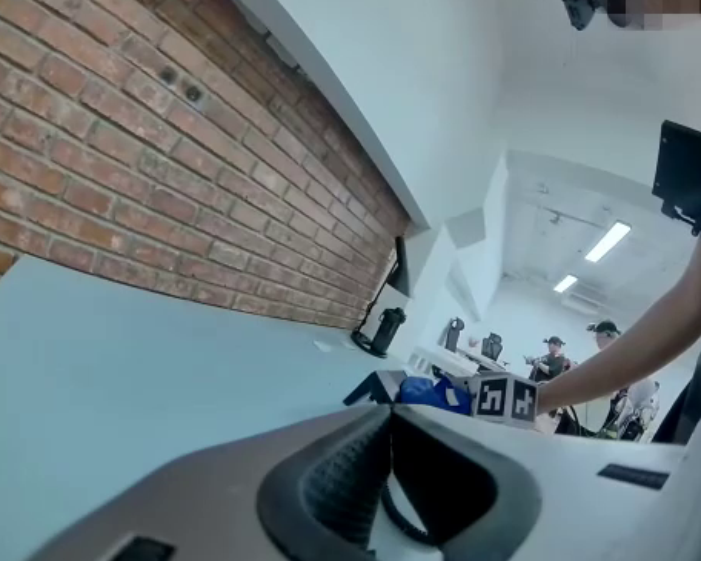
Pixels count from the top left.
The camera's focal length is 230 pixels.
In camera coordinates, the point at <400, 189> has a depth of 0.927 metres.
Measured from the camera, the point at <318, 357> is 0.650 metres away.
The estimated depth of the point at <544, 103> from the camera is 0.999 metres.
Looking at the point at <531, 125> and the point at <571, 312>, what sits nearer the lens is the point at <531, 125>.
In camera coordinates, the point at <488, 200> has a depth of 1.133 metres.
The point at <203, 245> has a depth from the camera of 0.556 metres.
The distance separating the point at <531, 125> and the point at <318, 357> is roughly 1.771 metres.
